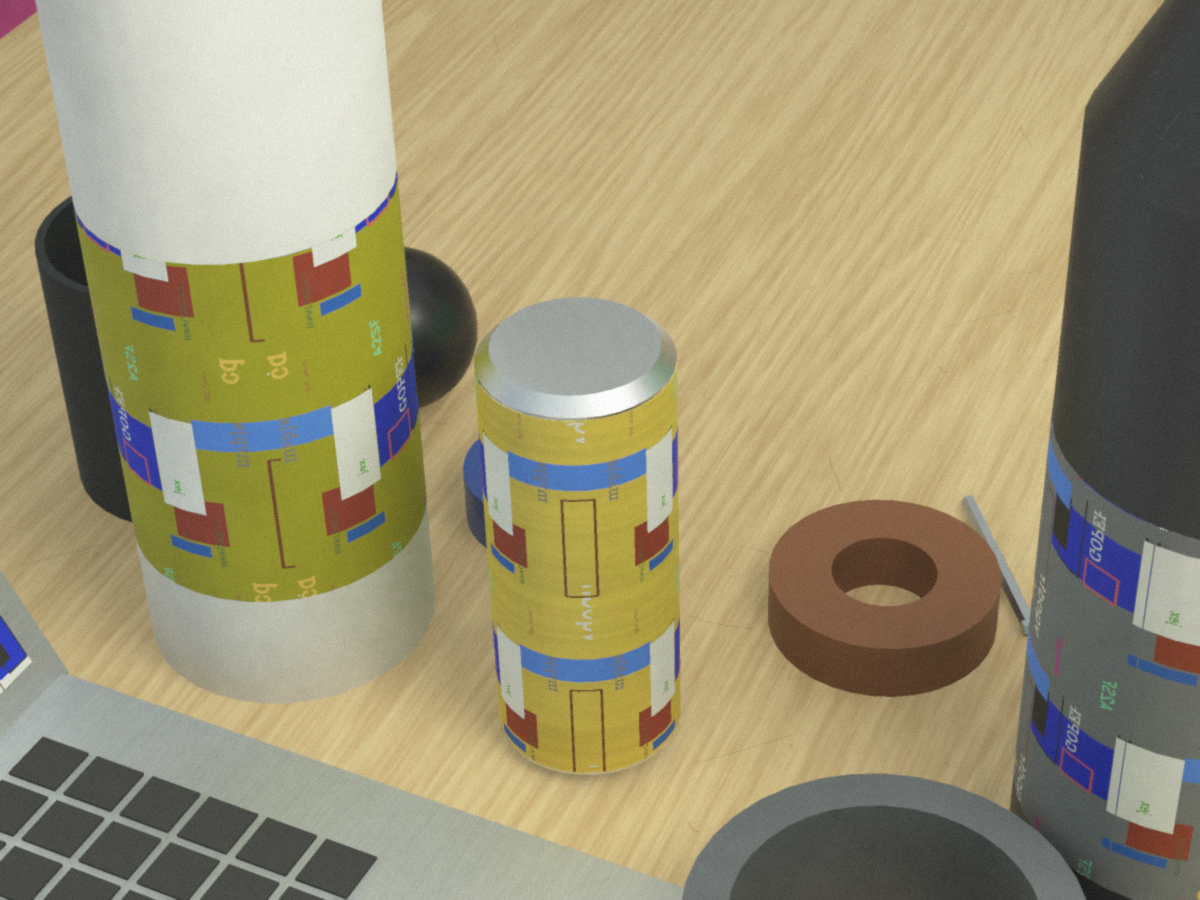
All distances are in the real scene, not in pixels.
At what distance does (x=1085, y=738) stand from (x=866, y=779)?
0.07 metres

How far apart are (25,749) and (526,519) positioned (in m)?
0.17

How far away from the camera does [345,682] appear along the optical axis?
715 millimetres

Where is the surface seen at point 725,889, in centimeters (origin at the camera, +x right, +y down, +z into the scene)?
(3.1, 10.7, 58.6)

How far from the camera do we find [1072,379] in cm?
53.2

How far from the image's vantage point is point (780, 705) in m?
0.71

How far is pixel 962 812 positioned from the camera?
60.5 cm

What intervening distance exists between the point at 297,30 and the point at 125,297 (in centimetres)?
9.4

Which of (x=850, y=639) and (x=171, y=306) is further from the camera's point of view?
(x=850, y=639)

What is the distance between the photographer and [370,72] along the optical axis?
619 millimetres

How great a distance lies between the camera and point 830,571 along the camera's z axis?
2.380 ft

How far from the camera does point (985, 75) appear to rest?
100.9 centimetres

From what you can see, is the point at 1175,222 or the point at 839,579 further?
the point at 839,579

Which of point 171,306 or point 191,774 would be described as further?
point 191,774

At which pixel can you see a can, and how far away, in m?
[582, 531], 0.627 m

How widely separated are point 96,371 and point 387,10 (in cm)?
37.1

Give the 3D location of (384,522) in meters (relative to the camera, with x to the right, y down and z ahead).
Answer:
(-0.062, 0.021, 0.693)

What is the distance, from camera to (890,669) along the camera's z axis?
702 mm
